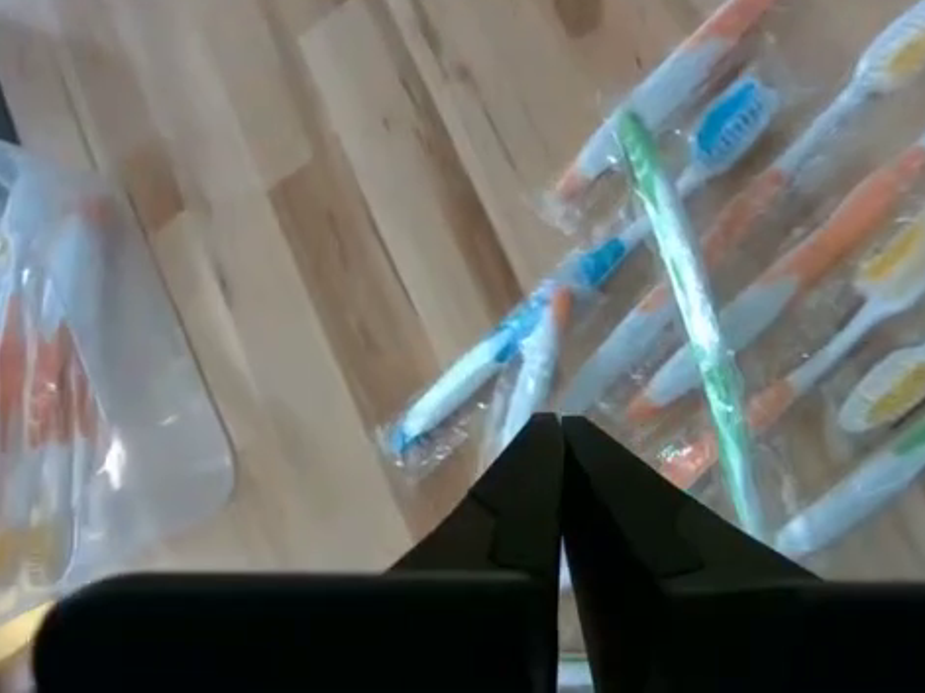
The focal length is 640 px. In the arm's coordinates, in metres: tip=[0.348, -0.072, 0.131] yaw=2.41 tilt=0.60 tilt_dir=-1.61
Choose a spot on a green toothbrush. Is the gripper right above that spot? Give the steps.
Green toothbrush: at (658, 195)
Where the gripper would land: (673, 432)
Offset right in the image ≈ 0.000 m
Offset up in the image ≈ 0.078 m
Image right, in the arm's axes = (cos(yaw), sin(yaw)) = (cos(2.41), sin(2.41)) = (-0.744, 0.668)
Image up, in the arm's axes = (-sin(yaw), cos(yaw)) = (-0.668, -0.744)
Move = offset right * image right + offset up * image up = 0.000 * (-0.744, 0.668) + 0.078 * (-0.668, -0.744) = (-0.052, -0.058) m
Goal = tip + move = (0.348, -0.072) + (-0.052, -0.058) = (0.296, -0.130) m
Distance to move = sqrt((-0.052)^2 + (-0.058)^2) = 0.078 m
Lined up (within 0.02 m)? 0.078 >= 0.02, so no
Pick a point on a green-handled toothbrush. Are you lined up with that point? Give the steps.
Green-handled toothbrush: at (888, 470)
Where the gripper would land: (673, 432)
Offset right in the image ≈ 0.063 m
Offset up in the image ≈ -0.010 m
Image right, in the arm's axes = (cos(yaw), sin(yaw)) = (cos(2.41), sin(2.41)) = (-0.744, 0.668)
Image up, in the arm's axes = (-sin(yaw), cos(yaw)) = (-0.668, -0.744)
Move = offset right * image right + offset up * image up = 0.063 * (-0.744, 0.668) + (-0.010) * (-0.668, -0.744) = (-0.040, 0.050) m
Goal = tip + move = (0.348, -0.072) + (-0.040, 0.050) = (0.308, -0.022) m
Distance to move = sqrt((-0.040)^2 + 0.050^2) = 0.064 m
Lined up (within 0.02 m)? 0.064 >= 0.02, so no
